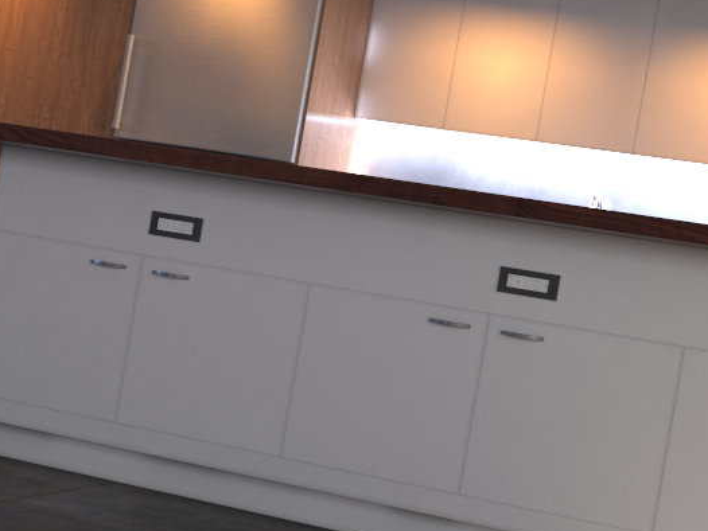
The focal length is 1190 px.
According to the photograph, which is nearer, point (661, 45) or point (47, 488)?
point (47, 488)

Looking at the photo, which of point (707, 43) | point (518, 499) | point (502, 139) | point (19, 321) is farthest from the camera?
point (502, 139)

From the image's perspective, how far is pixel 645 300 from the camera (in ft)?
9.72

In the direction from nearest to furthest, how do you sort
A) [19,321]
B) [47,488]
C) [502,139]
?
1. [47,488]
2. [19,321]
3. [502,139]

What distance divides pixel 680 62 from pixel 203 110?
227 centimetres

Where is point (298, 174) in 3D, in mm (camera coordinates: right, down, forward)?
(-143, -240, 3217)

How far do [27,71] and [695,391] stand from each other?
436cm

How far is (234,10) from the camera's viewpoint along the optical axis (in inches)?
228

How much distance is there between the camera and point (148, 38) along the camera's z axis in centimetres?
598

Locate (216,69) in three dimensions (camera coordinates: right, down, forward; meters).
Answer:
(-0.64, -0.92, 5.81)

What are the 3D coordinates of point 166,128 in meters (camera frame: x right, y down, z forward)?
(-0.88, -0.65, 5.89)

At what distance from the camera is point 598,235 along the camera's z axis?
9.92 feet

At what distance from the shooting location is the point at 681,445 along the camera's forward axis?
290 centimetres

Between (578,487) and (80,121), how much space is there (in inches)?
153

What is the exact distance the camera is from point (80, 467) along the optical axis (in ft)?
11.8

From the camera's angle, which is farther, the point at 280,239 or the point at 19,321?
the point at 19,321

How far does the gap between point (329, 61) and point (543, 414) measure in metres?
3.17

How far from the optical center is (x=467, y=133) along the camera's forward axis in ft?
19.7

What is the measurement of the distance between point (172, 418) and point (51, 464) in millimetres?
453

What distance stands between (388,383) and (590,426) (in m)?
0.56

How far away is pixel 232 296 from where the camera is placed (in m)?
3.39

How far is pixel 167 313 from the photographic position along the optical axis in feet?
11.3

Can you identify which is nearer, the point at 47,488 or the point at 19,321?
the point at 47,488
